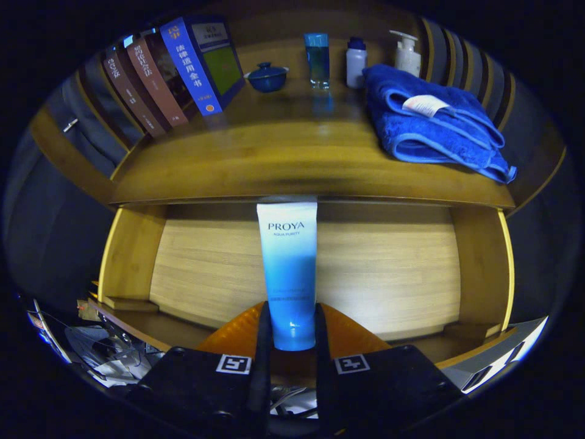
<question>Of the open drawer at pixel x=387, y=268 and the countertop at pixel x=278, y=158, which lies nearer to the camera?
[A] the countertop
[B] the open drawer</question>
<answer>A</answer>
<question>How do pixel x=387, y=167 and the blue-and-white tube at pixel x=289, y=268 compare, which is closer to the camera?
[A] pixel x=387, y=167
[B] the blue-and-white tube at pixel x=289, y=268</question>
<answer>B</answer>
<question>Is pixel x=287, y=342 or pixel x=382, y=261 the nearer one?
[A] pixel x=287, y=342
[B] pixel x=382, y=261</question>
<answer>A</answer>
